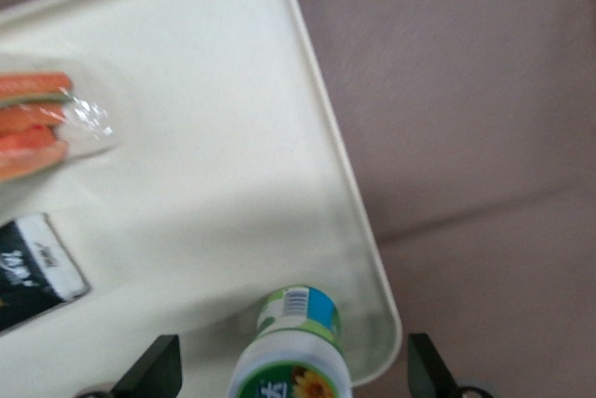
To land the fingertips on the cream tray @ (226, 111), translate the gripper 1.7 inches to the left, 3.8 inches up and 3.0 inches forward.
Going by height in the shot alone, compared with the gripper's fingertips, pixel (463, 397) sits lower.
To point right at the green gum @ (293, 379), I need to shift 0.1 inches to the left and 0.7 inches down.
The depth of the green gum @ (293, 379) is 6.2 inches.
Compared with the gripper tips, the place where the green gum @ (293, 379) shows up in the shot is lower.
